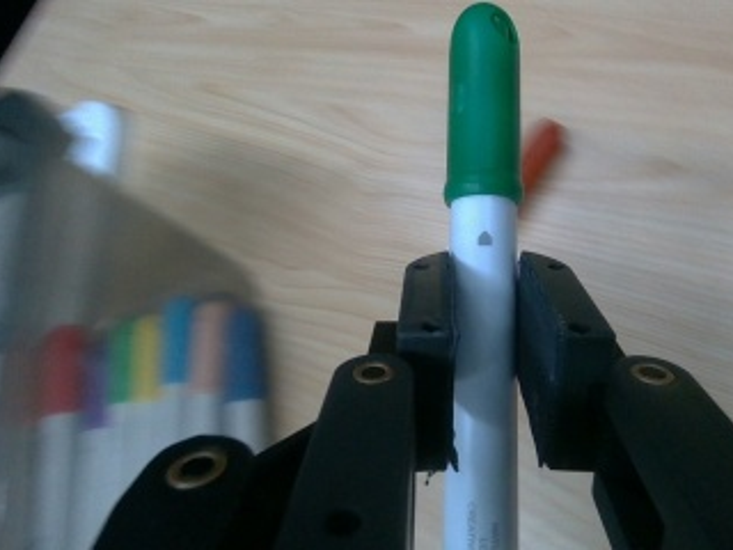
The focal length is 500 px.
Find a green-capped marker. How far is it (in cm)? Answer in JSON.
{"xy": [484, 56], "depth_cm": 10.7}
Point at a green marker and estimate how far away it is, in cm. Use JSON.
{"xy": [484, 189], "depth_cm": 10.3}
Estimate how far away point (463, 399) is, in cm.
9.5
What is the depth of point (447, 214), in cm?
24.1
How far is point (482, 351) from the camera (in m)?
0.096
